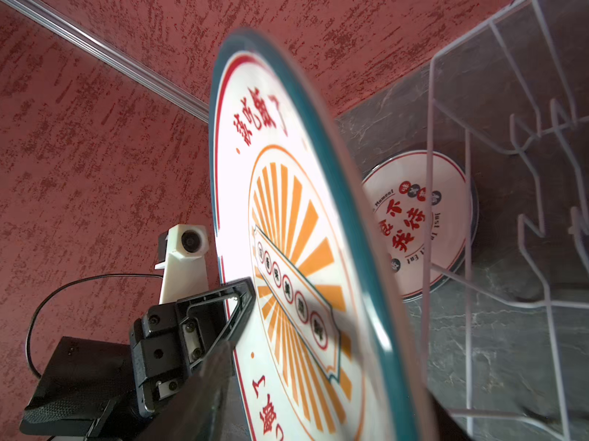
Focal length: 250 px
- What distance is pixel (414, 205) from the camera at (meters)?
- roughly 0.33 m
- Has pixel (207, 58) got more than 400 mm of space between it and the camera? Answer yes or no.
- yes
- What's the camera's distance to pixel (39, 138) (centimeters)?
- roughly 55 cm
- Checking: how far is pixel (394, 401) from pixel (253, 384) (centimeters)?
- roughly 15 cm
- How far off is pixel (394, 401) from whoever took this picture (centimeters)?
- roughly 5 cm
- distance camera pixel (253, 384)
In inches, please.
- roughly 7 in
